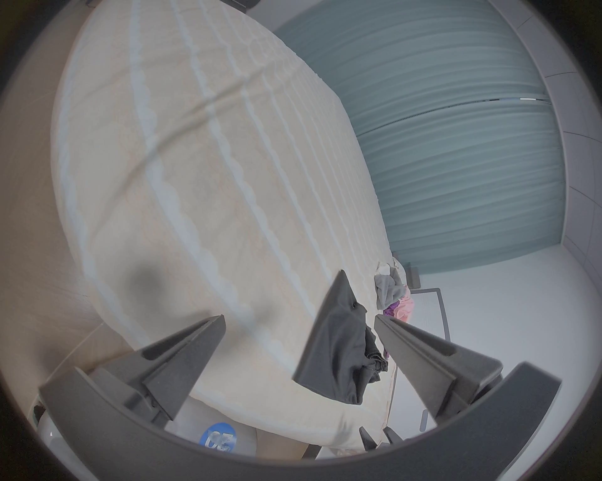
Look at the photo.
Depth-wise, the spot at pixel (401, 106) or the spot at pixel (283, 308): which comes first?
the spot at pixel (283, 308)

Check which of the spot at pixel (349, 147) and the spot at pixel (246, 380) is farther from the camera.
the spot at pixel (349, 147)

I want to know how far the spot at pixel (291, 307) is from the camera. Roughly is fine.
7 inches

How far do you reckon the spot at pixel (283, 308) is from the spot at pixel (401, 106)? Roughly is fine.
69 inches

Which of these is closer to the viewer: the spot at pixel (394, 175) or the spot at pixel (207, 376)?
the spot at pixel (207, 376)

